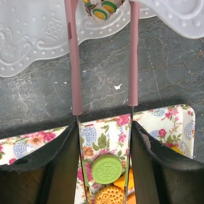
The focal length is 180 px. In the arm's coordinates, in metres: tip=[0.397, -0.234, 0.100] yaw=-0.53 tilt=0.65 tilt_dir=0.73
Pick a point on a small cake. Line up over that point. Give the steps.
Small cake: pixel (100, 11)
Where the gripper would land: (90, 99)
Gap right in the picture ≈ 0.005 m
Gap up in the picture ≈ 0.092 m
Picture right, in the arm's axes = (cos(yaw), sin(yaw)) = (cos(-0.53), sin(-0.53)) = (0.863, -0.506)
Picture up, in the arm's axes = (-sin(yaw), cos(yaw)) = (0.506, 0.863)
Move = gap right · picture right + gap up · picture up = 0.005 · (0.863, -0.506) + 0.092 · (0.506, 0.863) = (0.051, 0.077) m
Goal = tip + move = (0.397, -0.234) + (0.051, 0.077) = (0.448, -0.157) m
Length of the move = √(0.051² + 0.077²) = 0.092 m
Already lined up (within 0.02 m)? 0.092 ≥ 0.02, so no
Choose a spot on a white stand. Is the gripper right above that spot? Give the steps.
White stand: pixel (22, 38)
Where the gripper would land: (90, 99)
Gap right in the picture ≈ -0.068 m
Gap up in the picture ≈ 0.070 m
Picture right, in the arm's axes = (cos(yaw), sin(yaw)) = (cos(-0.53), sin(-0.53)) = (0.863, -0.506)
Picture up, in the arm's axes = (-sin(yaw), cos(yaw)) = (0.506, 0.863)
Move = gap right · picture right + gap up · picture up = -0.068 · (0.863, -0.506) + 0.070 · (0.506, 0.863) = (-0.023, 0.095) m
Goal = tip + move = (0.397, -0.234) + (-0.023, 0.095) = (0.374, -0.139) m
Length of the move = √((-0.023)² + 0.095²) = 0.098 m
Lined up (within 0.02 m)? 0.098 ≥ 0.02, so no
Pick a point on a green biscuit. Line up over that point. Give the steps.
Green biscuit: pixel (106, 168)
Where the gripper would land: (90, 99)
Gap right in the picture ≈ 0.018 m
Gap up in the picture ≈ -0.098 m
Picture right, in the arm's axes = (cos(yaw), sin(yaw)) = (cos(-0.53), sin(-0.53)) = (0.863, -0.506)
Picture up, in the arm's axes = (-sin(yaw), cos(yaw)) = (0.506, 0.863)
Move = gap right · picture right + gap up · picture up = 0.018 · (0.863, -0.506) + (-0.098) · (0.506, 0.863) = (-0.034, -0.094) m
Goal = tip + move = (0.397, -0.234) + (-0.034, -0.094) = (0.363, -0.328) m
Length of the move = √((-0.034)² + (-0.094)²) = 0.100 m
Already lined up (within 0.02 m)? 0.100 ≥ 0.02, so no
